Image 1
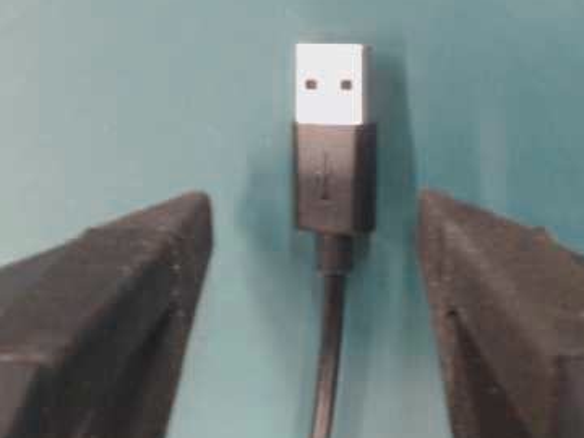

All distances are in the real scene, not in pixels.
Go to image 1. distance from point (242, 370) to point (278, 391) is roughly 0.3 in
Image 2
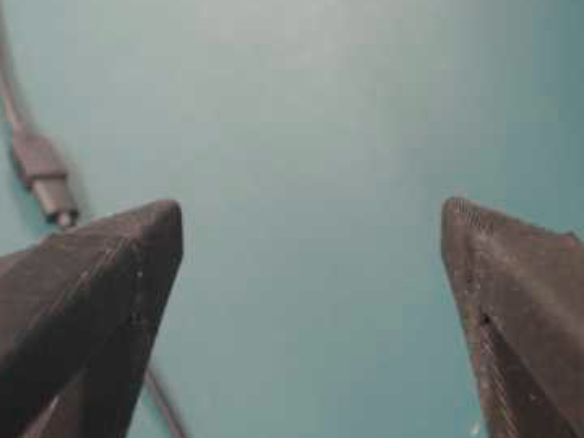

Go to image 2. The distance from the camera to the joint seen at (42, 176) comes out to 16.9 in.
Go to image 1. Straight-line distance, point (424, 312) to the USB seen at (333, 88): 1.6 in.
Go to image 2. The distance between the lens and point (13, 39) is 19.7 in.
